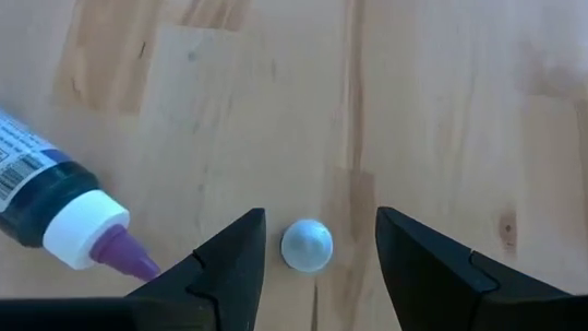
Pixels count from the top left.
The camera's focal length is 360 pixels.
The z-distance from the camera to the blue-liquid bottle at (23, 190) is 0.122 metres.
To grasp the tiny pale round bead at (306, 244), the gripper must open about 0.022 metres.
